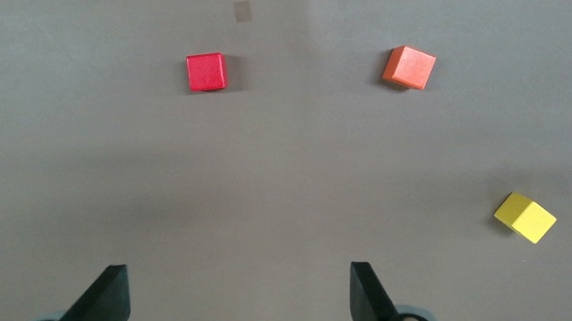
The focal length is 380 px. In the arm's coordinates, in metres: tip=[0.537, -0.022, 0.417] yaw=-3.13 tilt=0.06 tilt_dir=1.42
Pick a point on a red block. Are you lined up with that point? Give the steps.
Red block: pixel (207, 72)
Spot straight below the gripper: (261, 130)
Gap right in the image ≈ -0.073 m
Gap up in the image ≈ 0.090 m
Image right, in the arm's axes = (cos(yaw), sin(yaw)) = (cos(-3.13), sin(-3.13)) = (-1.000, -0.012)
Image up, in the arm's axes = (-sin(yaw), cos(yaw)) = (0.012, -1.000)
Move = gap right × image right + gap up × image up = -0.073 × (-1.000, -0.012) + 0.090 × (0.012, -1.000) = (0.074, -0.089) m
Goal = tip + move = (0.537, -0.022) + (0.074, -0.089) = (0.611, -0.111) m
Length of the move = √(0.074² + (-0.089)²) = 0.116 m
Lined up (within 0.02 m)? 0.116 ≥ 0.02, so no
